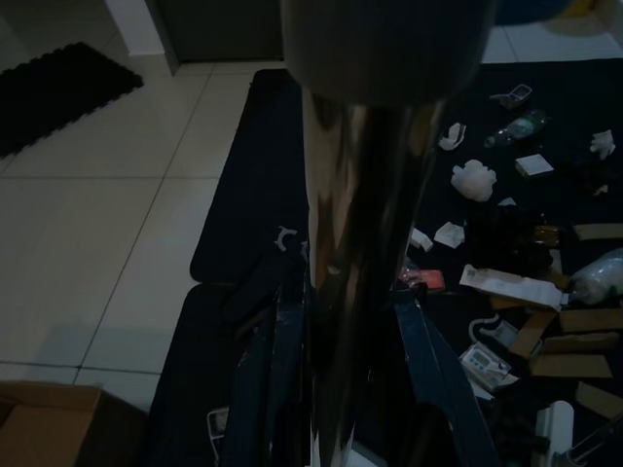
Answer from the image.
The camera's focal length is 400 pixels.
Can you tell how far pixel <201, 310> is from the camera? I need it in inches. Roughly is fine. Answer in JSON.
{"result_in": 32}
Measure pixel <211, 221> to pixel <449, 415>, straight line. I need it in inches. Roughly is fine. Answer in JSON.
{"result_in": 37}
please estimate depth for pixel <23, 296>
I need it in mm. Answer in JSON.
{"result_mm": 885}
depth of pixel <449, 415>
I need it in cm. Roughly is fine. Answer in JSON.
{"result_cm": 6}
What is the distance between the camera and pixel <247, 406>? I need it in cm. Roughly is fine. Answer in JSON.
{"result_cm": 6}
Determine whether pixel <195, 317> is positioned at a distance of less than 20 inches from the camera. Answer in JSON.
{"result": false}
